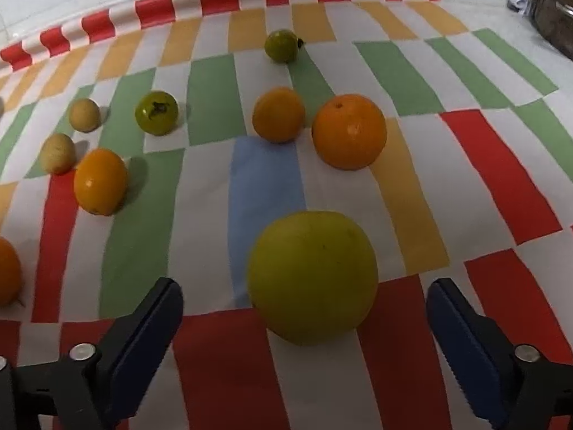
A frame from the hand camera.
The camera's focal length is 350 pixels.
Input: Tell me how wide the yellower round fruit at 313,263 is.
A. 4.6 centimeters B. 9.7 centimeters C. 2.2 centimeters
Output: A
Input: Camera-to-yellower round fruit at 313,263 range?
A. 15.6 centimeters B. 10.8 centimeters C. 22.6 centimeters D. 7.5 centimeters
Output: B
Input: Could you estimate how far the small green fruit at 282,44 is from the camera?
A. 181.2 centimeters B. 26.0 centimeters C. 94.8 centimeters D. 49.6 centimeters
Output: B
